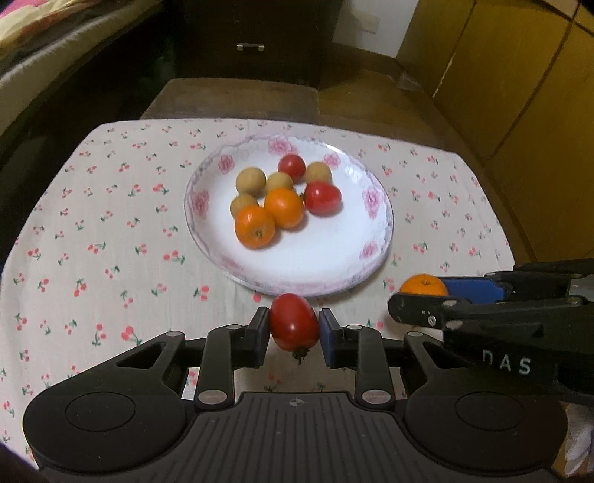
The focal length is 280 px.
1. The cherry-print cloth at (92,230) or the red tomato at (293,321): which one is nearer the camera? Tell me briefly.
Looks like the red tomato.
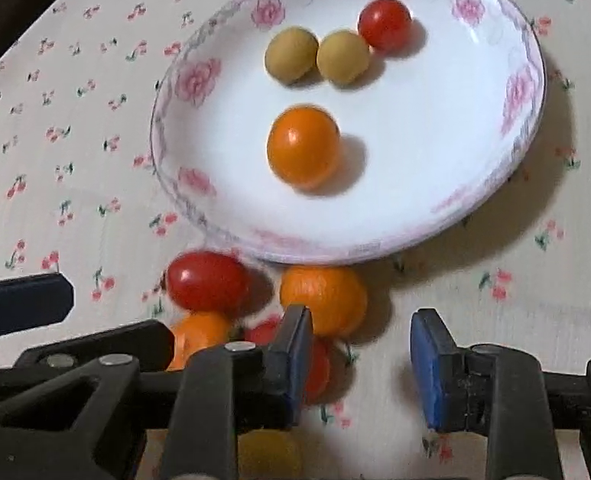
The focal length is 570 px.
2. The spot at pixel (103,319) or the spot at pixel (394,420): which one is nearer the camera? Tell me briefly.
Looks like the spot at pixel (394,420).
